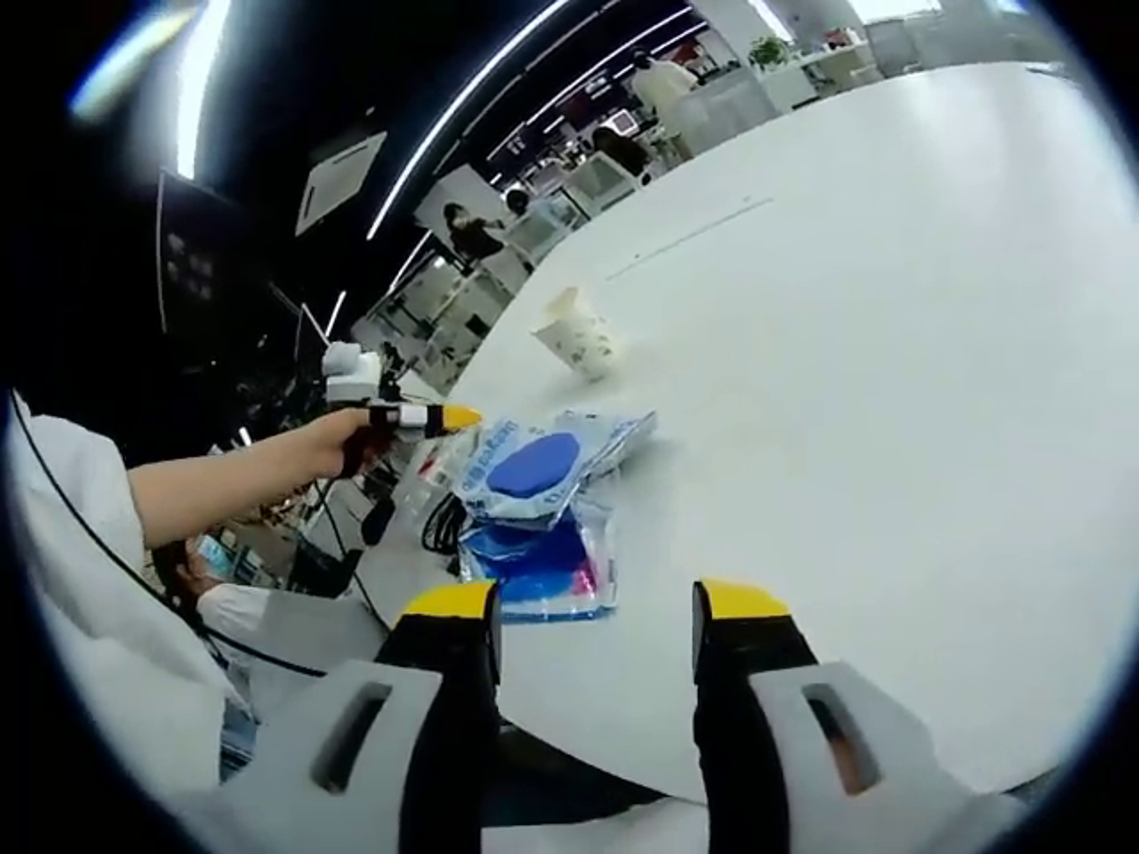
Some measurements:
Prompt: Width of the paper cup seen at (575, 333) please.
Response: Around 2.2 inches.

